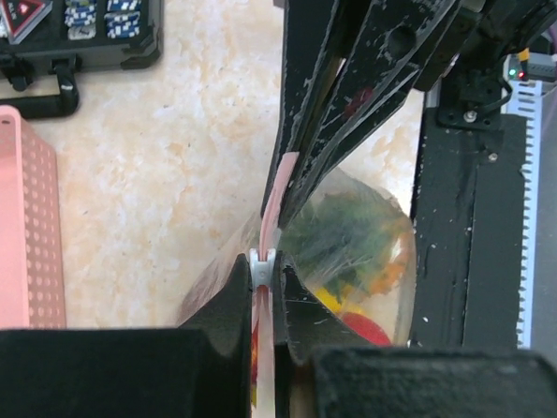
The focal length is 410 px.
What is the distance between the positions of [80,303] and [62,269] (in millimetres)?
43

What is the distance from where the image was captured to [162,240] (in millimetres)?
447

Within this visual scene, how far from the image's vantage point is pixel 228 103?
1.598ft

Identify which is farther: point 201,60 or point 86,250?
point 201,60

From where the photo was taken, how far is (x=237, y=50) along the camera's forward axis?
1.657ft

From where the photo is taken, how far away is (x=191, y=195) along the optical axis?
18.09 inches

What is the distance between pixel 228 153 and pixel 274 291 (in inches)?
14.84

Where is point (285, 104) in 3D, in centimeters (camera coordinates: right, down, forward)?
(0.2, -3.4, 13.1)

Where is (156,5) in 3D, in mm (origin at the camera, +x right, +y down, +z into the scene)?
(-146, -244, 478)

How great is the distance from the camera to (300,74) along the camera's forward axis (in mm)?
125

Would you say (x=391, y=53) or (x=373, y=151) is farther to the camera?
(x=373, y=151)

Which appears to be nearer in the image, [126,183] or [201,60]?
[126,183]

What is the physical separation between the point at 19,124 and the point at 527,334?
555 mm

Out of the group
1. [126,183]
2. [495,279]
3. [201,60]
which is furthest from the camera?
[201,60]

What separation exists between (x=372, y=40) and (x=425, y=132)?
0.390 meters

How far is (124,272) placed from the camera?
439 millimetres

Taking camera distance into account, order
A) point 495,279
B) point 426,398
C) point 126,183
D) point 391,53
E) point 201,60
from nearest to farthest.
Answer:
1. point 426,398
2. point 391,53
3. point 495,279
4. point 126,183
5. point 201,60

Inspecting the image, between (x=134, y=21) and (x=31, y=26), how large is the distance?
0.127m

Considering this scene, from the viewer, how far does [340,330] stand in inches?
3.22

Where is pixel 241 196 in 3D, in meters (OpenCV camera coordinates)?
(-0.043, -0.014, 0.458)

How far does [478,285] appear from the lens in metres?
0.425

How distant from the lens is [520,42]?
0.384m

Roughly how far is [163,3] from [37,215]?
1.020 ft
